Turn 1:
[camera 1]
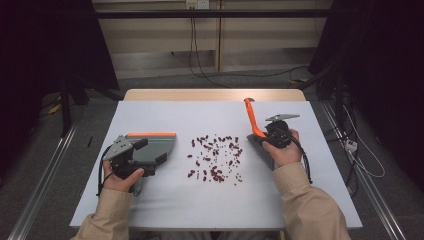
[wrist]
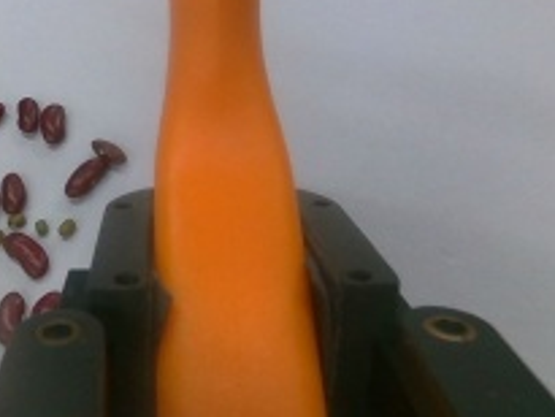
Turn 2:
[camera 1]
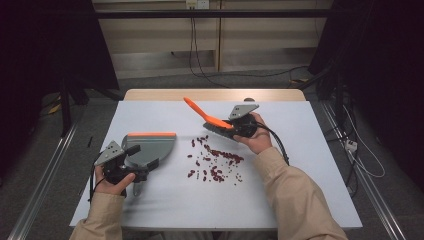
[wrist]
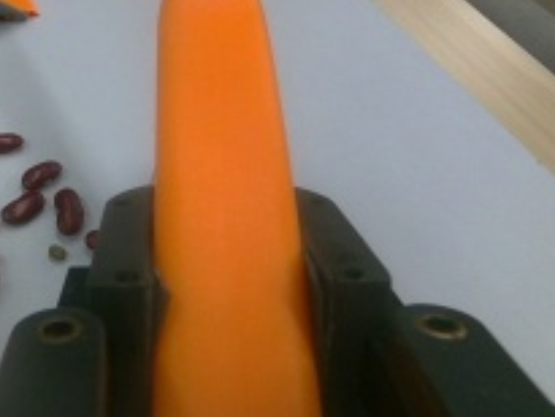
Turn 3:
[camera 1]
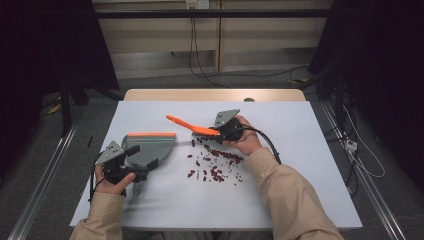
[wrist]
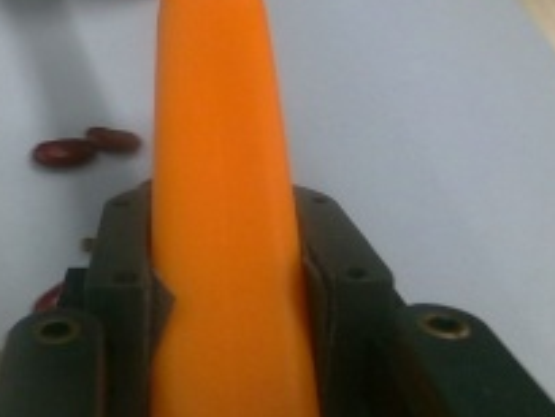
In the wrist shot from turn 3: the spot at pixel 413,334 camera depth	0.072 m
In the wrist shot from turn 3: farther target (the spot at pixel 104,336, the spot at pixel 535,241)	The spot at pixel 535,241
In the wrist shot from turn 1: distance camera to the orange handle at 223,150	0.090 m
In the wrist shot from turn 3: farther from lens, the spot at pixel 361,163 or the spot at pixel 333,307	The spot at pixel 361,163
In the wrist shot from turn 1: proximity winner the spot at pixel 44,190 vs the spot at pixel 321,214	The spot at pixel 321,214
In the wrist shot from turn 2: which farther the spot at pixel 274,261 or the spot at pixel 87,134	The spot at pixel 87,134
